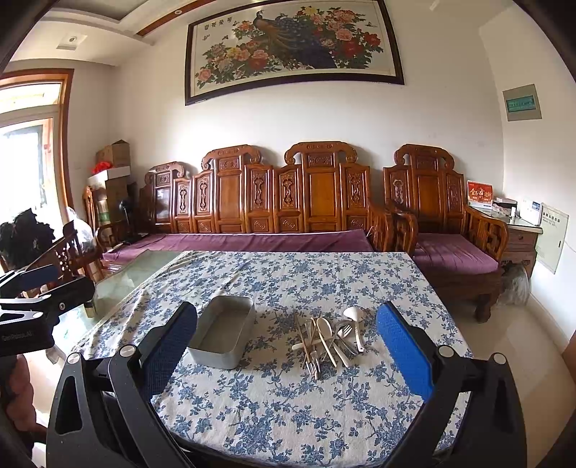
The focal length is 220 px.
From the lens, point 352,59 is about 1.19 metres away.
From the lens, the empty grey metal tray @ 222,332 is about 0.52 metres away.
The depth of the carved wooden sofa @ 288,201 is 1.58 metres.
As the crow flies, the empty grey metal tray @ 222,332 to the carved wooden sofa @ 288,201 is 1.19 metres.
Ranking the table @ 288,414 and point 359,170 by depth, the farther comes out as point 359,170.
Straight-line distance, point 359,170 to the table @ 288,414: 1.49 metres.
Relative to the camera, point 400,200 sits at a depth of 1.42 metres.
